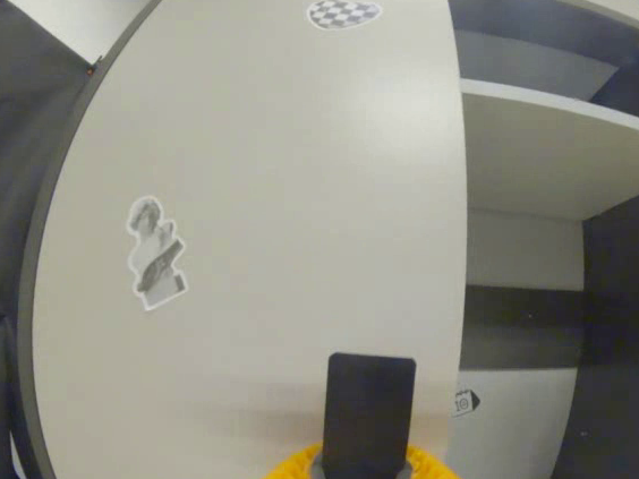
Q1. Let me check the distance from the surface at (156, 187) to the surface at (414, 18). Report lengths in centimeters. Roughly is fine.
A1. 20

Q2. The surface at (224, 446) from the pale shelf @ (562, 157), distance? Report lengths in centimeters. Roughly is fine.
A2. 34

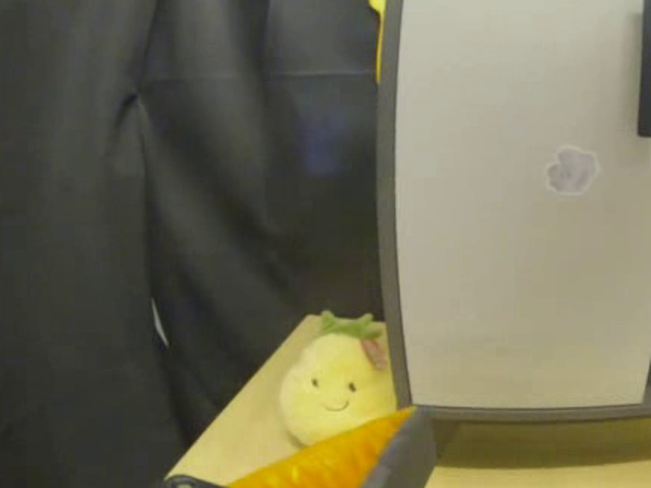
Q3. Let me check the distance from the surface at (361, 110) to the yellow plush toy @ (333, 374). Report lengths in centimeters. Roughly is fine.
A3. 60

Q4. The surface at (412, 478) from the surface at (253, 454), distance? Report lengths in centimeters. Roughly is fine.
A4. 57

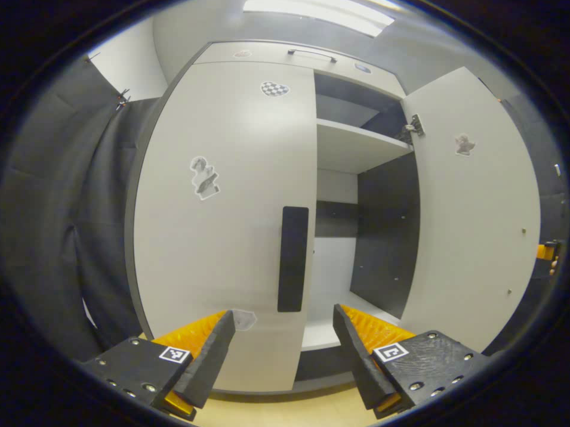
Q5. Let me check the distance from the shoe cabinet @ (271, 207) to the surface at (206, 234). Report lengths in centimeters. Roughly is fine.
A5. 9

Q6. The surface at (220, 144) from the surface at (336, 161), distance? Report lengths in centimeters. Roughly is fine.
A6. 33

